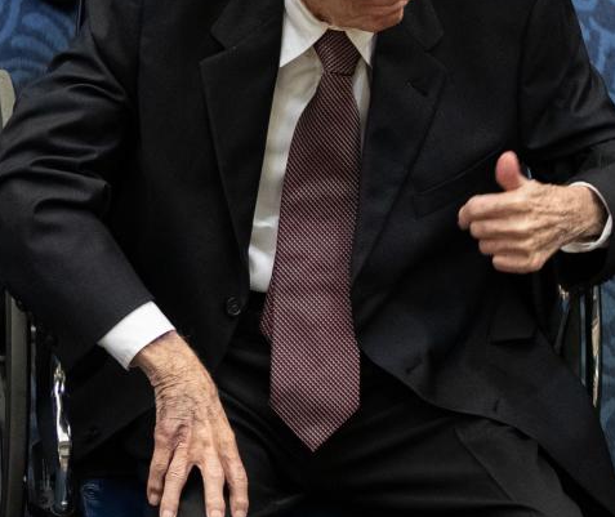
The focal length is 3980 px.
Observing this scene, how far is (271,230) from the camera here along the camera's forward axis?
5.23 meters

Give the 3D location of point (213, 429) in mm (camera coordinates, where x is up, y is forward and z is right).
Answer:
(-210, 4886, -115)

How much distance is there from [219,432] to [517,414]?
0.52 metres

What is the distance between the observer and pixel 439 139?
5.13 m

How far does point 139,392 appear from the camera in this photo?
516 cm

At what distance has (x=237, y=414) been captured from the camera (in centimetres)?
528

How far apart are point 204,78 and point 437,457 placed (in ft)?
1.95

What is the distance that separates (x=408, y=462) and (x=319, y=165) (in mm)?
409

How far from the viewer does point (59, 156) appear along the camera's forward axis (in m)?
5.05

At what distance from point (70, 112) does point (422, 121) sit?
0.45 meters

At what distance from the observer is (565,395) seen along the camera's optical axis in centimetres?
529

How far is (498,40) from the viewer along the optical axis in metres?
5.13

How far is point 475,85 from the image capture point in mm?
5145

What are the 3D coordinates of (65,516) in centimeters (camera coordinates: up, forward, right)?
(-33, 516, -31)

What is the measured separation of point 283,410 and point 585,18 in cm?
272

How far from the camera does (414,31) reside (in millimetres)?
5097

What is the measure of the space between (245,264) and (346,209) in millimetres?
150

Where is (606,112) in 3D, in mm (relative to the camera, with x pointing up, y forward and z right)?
(191, 5218, 391)
